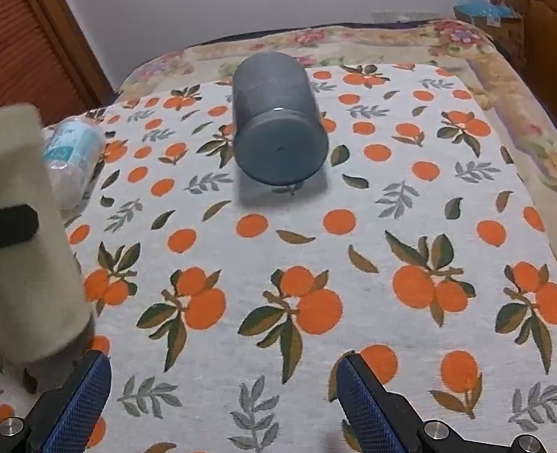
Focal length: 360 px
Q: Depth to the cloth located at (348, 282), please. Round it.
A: Around 19 centimetres
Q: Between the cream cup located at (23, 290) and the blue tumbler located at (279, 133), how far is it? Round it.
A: Around 17 centimetres
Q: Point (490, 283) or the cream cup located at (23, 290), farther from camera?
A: Point (490, 283)
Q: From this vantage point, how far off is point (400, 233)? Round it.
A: Around 21 centimetres
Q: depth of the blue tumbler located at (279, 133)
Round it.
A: Around 22 centimetres
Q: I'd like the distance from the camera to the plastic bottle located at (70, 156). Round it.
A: Around 27 centimetres
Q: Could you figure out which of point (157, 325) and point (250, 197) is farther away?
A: Point (250, 197)
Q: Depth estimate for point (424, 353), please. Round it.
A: Around 16 centimetres
